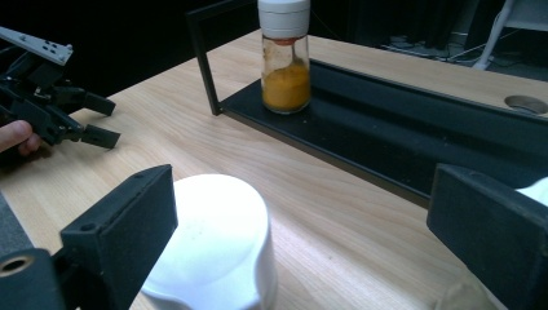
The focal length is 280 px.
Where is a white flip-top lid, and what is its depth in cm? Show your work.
Position in the image: (284, 14)
Endpoints: (260, 19), (308, 19)
Span in pixels = 308 - 260 = 48 px
True span ≈ 5.2 cm
Distance from the camera = focal length × true span / span in pixels = 280 × 5.2 / 48 = 30.3 cm
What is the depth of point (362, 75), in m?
0.439
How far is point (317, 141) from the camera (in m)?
0.330
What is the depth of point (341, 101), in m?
0.395
